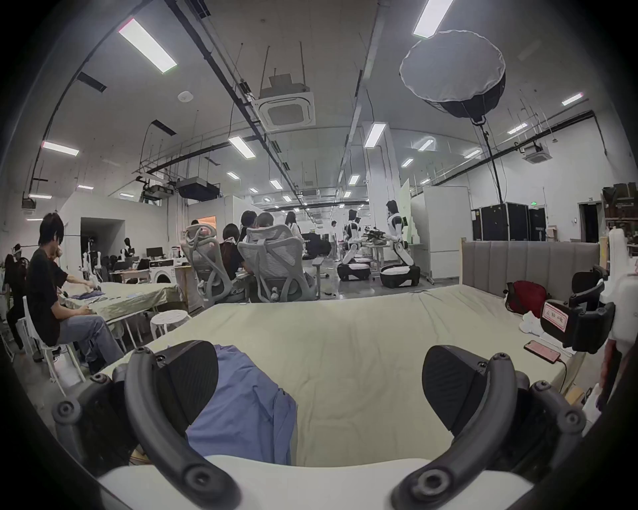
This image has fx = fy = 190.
(1) How far from the camera would you say the point at [223, 179] is, in cm?
Solution: roughly 692cm
(2) What's the depth of the point at [354, 110] in this frame, in cm?
Solution: roughly 383cm
(3) Identify the one closer to the camera: the point at [484, 260] or the point at [454, 275].
Solution: the point at [484, 260]
(4) Tell me how far into the scene the point at [334, 296] sits, measured from the camera. (Unit: cm)
Solution: roughly 300cm
(5) Which is at less depth: the point at [228, 116] or the point at [411, 315]?
Solution: the point at [411, 315]
